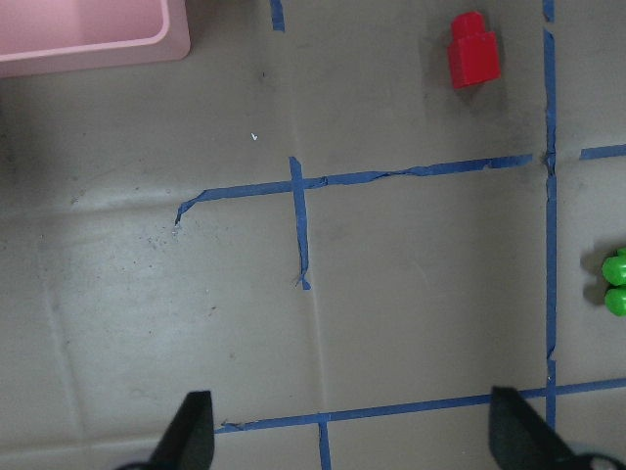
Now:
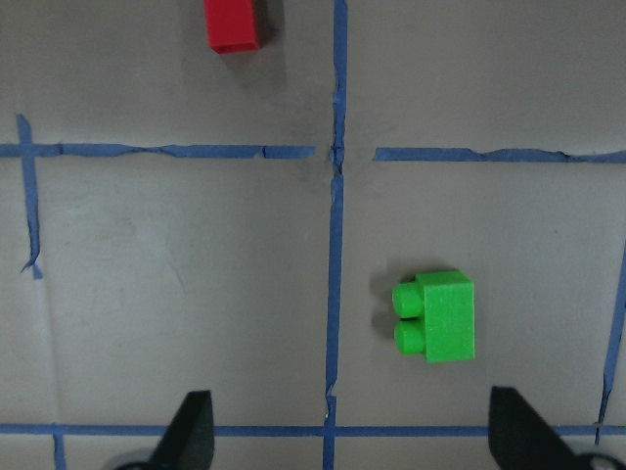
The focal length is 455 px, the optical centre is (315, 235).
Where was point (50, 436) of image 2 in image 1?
[316, 424]
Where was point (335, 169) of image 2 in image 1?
[549, 171]
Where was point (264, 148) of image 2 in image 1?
[491, 160]
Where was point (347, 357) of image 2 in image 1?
[564, 326]
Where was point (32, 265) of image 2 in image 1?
[302, 279]
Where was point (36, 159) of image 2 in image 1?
[305, 191]
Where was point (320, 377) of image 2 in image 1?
[541, 346]
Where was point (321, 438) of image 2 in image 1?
[544, 398]
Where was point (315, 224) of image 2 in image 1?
[534, 217]
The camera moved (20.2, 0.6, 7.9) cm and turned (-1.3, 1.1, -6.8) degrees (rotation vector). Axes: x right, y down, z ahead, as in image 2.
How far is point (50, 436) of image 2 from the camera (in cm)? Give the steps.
In image 1: (316, 424)
Lens distortion: small
Corrected for the turn = (316, 424) rotated by (1.3, -1.1, 6.8) degrees = (286, 410)
Parallax in x = 286 - 50 = 236 px
Pixels from centre = 286 - 315 = -29 px
Depth = (focal length * move right - pixels from centre * move ahead) / parallax = (455 * 20.2 - (-29) * 7.9) / 236 = (9191 - (-229.1)) / 236 = 9420.1 / 236 = 39.9 cm
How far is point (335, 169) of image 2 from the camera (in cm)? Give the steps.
In image 1: (549, 171)
Lens distortion: small
Corrected for the turn = (549, 171) rotated by (1.3, -1.1, 6.8) degrees = (545, 189)
Parallax in x = 545 - 335 = 210 px
Pixels from centre = 545 - 315 = 230 px
Depth = (focal length * move right - pixels from centre * move ahead) / parallax = (455 * 20.2 - 230 * 7.9) / 210 = (9191 - 1817) / 210 = 7374 / 210 = 35.1 cm
